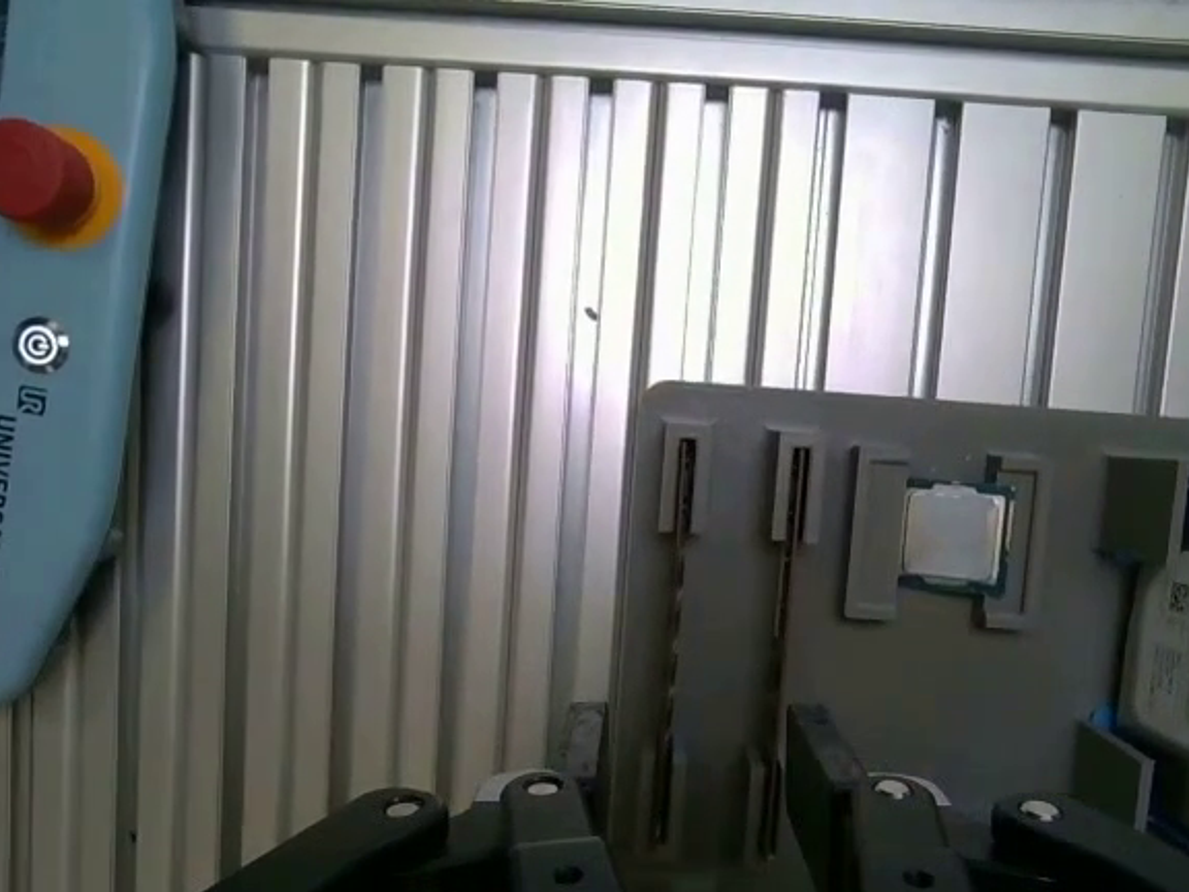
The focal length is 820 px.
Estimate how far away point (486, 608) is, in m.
0.293
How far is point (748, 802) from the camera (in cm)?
27.7
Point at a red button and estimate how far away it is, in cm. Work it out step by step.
Pixel: (34, 180)
Endpoints: (16, 219), (49, 130)
Size in pixels = √((49 - 16)² + (219 - 130)²) = 95 px
True size ≈ 2.7 cm
Distance = focal length · true size / size in pixels = 820 · 2.7 / 95 = 23.3 cm
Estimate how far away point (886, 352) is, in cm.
28.2
